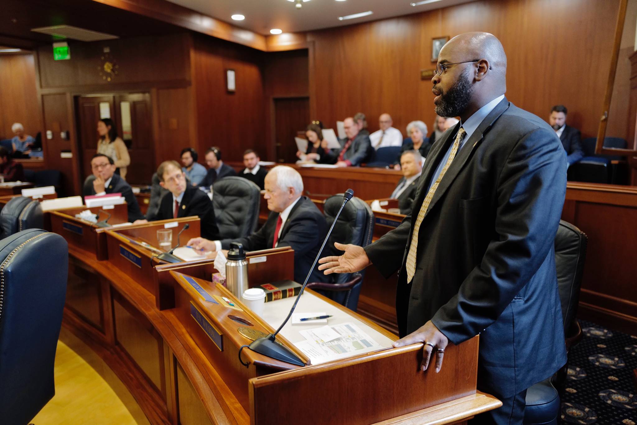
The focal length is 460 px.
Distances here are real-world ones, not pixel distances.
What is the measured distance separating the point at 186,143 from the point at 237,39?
1974 mm

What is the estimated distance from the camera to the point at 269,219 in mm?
2967

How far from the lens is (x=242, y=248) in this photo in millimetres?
1814

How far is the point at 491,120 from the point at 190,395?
1.25m

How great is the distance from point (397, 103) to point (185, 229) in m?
5.23

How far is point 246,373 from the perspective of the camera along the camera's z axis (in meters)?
1.15

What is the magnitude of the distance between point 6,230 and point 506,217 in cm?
301

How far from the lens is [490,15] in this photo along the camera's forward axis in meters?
6.42

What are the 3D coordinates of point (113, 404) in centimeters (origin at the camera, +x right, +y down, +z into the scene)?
(-105, 98, 238)

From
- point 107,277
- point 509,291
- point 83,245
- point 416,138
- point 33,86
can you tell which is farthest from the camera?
point 33,86

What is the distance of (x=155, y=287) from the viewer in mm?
1932

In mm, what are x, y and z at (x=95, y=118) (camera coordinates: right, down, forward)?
(-4050, -1710, 8422)

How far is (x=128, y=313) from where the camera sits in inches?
90.2

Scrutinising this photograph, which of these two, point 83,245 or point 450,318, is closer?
point 450,318

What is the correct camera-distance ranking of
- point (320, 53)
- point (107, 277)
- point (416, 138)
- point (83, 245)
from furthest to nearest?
point (320, 53), point (416, 138), point (83, 245), point (107, 277)

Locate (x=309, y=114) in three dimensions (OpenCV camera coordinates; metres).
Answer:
(-0.17, -1.88, 8.85)

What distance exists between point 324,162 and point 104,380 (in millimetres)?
4817

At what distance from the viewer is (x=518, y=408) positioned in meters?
1.28

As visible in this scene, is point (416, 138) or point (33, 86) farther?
point (33, 86)

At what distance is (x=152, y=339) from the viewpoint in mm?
1970

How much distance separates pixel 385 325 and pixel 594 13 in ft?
15.9

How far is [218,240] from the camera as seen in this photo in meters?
3.57

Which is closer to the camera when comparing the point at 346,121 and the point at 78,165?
the point at 346,121
